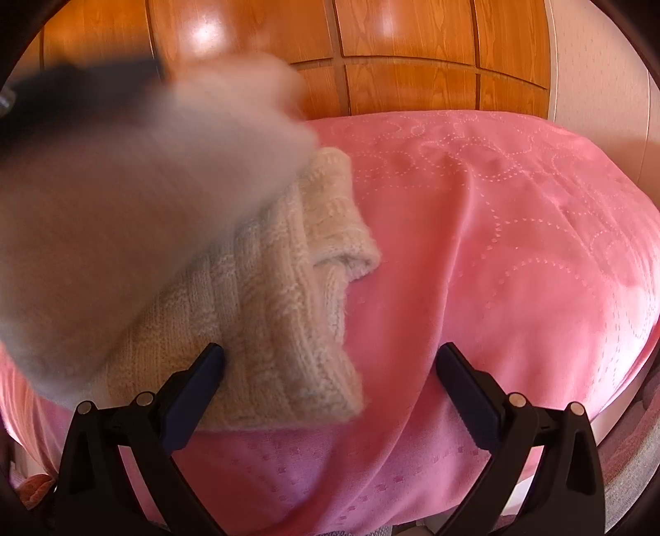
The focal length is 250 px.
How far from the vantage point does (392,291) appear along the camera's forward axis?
0.474 ft

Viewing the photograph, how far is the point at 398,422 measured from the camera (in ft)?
0.307

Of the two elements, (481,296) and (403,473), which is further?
(481,296)

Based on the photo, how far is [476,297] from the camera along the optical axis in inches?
5.32

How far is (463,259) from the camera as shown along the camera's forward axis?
0.156m

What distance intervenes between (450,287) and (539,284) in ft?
0.243

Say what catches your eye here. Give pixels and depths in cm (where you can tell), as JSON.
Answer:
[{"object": "pink bedspread", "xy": [495, 256], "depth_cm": 15.5}, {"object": "wooden headboard", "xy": [413, 62]}, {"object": "large blurred pale mass", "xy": [136, 198]}]

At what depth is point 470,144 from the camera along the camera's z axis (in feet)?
0.988

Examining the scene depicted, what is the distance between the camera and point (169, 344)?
0.113 metres

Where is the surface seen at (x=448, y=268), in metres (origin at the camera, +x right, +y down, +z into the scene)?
(0.075, -0.005, 0.146)

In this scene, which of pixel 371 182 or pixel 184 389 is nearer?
pixel 184 389

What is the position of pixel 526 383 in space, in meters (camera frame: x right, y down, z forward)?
(0.103, 0.056, 0.093)

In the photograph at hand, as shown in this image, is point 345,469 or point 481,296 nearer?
point 345,469

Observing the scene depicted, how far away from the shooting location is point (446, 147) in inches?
11.63

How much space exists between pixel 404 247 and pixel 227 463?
0.552 ft

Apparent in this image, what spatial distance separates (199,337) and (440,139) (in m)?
0.390

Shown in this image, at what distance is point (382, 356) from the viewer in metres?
0.118

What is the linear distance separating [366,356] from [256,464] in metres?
0.076
